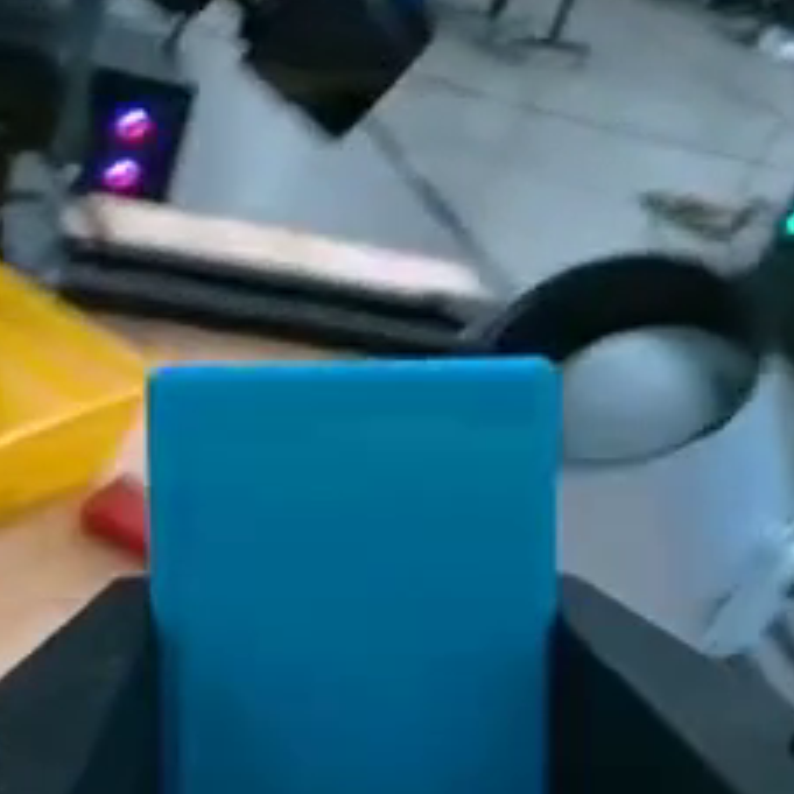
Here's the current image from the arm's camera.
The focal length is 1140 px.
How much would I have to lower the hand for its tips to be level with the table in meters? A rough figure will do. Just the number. 0.25
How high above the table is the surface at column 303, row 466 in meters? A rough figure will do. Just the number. 0.27
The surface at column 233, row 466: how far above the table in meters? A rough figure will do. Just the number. 0.27
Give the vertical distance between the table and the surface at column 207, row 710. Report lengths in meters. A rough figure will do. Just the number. 0.25
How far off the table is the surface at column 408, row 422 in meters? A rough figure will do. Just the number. 0.27
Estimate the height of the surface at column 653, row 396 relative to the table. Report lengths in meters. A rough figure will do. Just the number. 0.14
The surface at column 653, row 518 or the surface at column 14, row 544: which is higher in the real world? surface at column 653, row 518
